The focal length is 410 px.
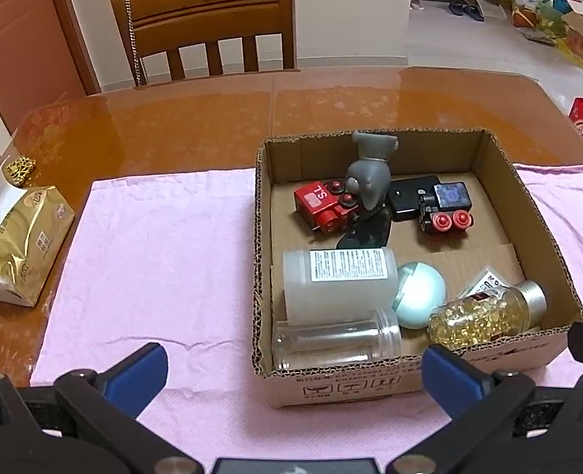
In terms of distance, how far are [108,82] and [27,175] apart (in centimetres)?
194.6

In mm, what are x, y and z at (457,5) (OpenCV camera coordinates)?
(1417, -2013, 2892)

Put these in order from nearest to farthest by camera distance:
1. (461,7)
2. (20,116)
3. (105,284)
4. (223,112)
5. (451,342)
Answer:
(451,342), (105,284), (223,112), (20,116), (461,7)

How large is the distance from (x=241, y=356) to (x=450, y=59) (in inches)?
97.72

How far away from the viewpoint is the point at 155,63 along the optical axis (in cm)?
184.3

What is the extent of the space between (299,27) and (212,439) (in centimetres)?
208.8

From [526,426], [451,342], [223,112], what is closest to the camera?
[526,426]

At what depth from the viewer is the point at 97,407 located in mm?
76

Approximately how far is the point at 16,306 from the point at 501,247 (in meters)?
0.521

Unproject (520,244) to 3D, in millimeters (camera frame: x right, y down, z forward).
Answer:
(222, 6, 351)

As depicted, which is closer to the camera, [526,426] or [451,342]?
[526,426]

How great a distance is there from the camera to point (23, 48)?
55.67 inches

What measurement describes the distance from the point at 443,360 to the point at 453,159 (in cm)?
36.1

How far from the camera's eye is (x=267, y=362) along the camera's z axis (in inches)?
10.36

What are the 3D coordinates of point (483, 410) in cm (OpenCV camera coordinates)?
(4.1, 3.7, 7.5)

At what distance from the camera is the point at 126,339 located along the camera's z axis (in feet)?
1.138

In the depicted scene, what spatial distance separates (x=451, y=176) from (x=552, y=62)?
109.43 inches

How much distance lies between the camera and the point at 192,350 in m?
0.337

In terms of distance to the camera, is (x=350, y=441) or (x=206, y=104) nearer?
(x=350, y=441)

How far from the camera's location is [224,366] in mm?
327

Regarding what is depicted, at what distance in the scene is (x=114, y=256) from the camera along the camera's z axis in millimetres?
410

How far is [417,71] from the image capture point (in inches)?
24.72
